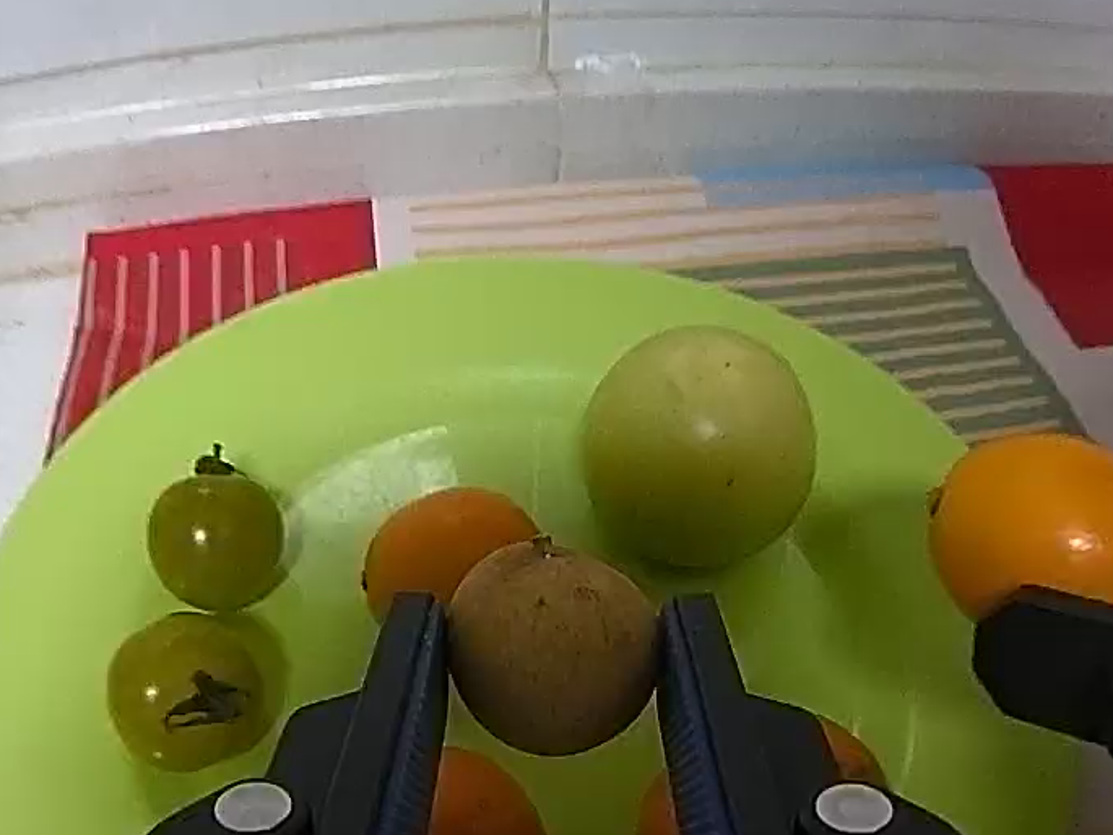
<question>For the pale green apple-like fruit at (697, 447), the stationary target, which direction must the round lime-green plastic plate at (402, 322) be moved horizontally in the image?</question>
<answer>Right</answer>
<question>Would the gripper, opening to 10 cm, be too small for the pale green apple-like fruit at (697, 447)?</question>
<answer>No</answer>
